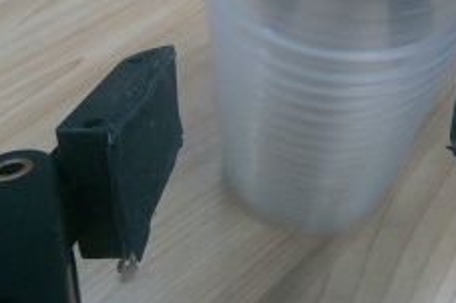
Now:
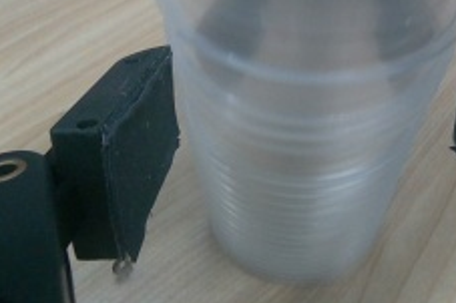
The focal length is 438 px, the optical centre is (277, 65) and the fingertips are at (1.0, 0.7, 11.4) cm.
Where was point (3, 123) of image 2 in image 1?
[18, 67]
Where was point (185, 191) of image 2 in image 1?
[202, 138]
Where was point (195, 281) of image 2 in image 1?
[212, 221]
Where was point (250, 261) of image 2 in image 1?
[262, 209]
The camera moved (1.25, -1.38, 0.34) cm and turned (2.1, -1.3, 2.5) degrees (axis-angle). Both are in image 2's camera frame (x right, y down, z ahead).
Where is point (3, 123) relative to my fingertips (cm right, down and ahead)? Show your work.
Match in image 1: (18, 67)
Lens distortion: small
Corrected for the turn = (18, 67) rotated by (-2.1, 1.3, -2.5) degrees = (32, 94)
Shift in x = 32 − 3 = 29 px
Pixels from centre = 32 − 277 = -245 px
Depth = (focal length × move right − pixels from centre × move ahead) / shift = (438 × 1.25 − (-245) × 0.34) / 29 = (547.5 − (-83.3)) / 29 = 630.8 / 29 = 21.8 cm
Right of the camera ≈ -13.8 cm
Down from the camera ≈ 2.9 cm
From the fingertips = (right, down, depth) − fingertips = (-13.8, 2.9, 21.8) − (1.0, 0.7, 11.4) = (-14.8, 2.2, 10.4) cm
Would closing now pinch that exact spot? no
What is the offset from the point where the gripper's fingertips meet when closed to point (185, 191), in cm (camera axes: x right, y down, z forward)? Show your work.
Match in image 1: (202, 138)
Lens distortion: small
Corrected for the turn = (202, 138) rotated by (-2.1, 1.3, -2.5) degrees = (215, 157)
Shift in y = 157 − 191 = -34 px
Pixels from centre = 157 − 65 = 92 px
Depth = (focal length × move down − pixels from centre × move ahead) / shift = (438 × (-1.38) − 92 × 0.34) / (-34) = (-604.44 − 31.28) / (-34) = -635.72 / (-34) = 18.7 cm
Right of the camera = (x − centre x) × depth / focal length = (185 − 277) × 18.7 / 438 = -3.9 cm
Down from the camera = (y − centre y) × depth / focal length = (191 − 65) × 18.7 / 438 = 5.4 cm
From the fingertips = (right, down, depth) − fingertips = (-3.9, 5.4, 18.7) − (1.0, 0.7, 11.4) = (-4.9, 4.7, 7.3) cm
Would closing now pinch that exact spot? no
